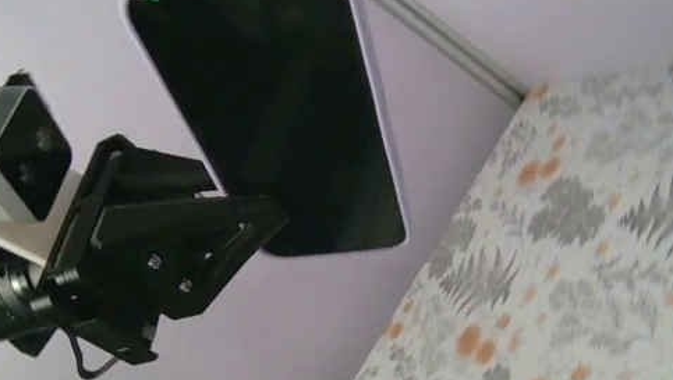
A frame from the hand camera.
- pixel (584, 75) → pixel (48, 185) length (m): 0.73
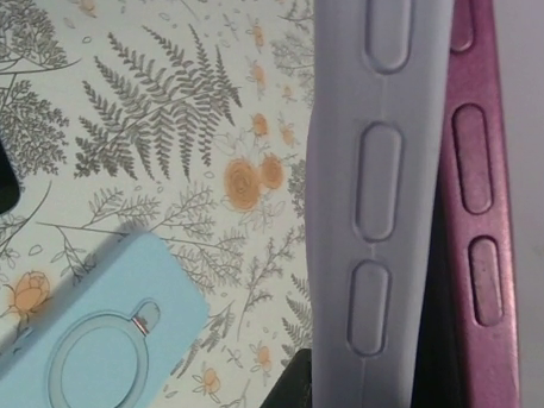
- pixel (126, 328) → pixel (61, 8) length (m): 0.18
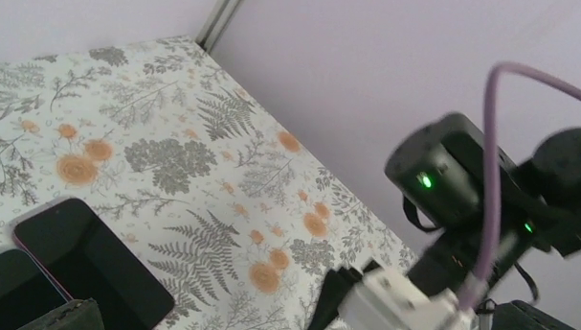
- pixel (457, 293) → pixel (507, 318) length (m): 0.23
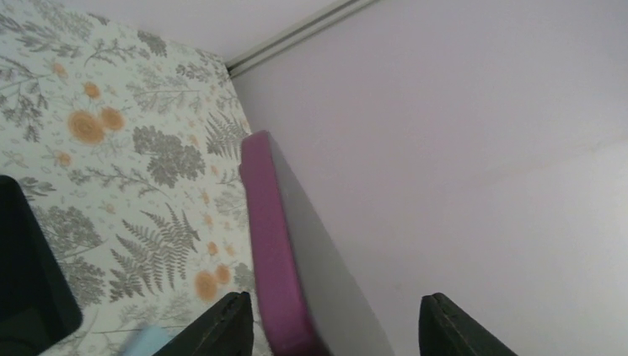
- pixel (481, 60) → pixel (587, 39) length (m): 0.17
